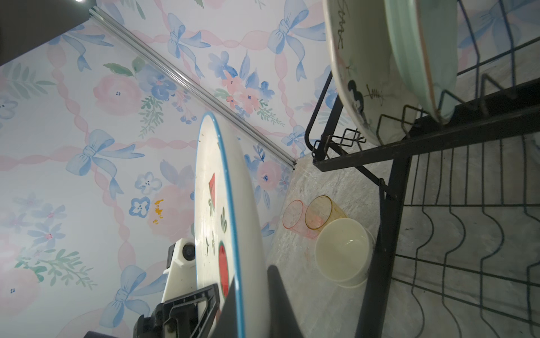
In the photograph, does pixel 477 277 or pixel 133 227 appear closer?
pixel 477 277

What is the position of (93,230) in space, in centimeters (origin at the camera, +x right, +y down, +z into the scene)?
(-44.5, 15.7, 52.2)

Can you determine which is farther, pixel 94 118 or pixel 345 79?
pixel 94 118

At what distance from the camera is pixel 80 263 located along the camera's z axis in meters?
0.493

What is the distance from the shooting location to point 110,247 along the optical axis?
1.742 feet

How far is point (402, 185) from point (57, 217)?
2.658 feet

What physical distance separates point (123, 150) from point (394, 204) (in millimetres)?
732

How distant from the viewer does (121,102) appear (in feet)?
2.113

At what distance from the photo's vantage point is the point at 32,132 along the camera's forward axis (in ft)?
1.666

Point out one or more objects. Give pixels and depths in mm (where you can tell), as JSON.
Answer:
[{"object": "yellow tumbler", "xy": [321, 211], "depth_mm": 441}, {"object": "cream bowl", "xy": [341, 251]}, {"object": "pink tumbler", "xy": [293, 217]}]

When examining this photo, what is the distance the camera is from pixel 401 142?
16.5 cm

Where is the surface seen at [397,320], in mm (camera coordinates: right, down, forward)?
(228, 225, 302)

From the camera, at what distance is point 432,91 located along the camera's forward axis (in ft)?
0.424

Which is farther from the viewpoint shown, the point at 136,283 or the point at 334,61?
the point at 136,283

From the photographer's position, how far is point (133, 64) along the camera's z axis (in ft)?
2.309

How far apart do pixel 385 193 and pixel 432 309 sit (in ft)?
0.541

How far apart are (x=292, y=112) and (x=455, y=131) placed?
0.607 meters

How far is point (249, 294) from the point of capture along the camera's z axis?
0.061m
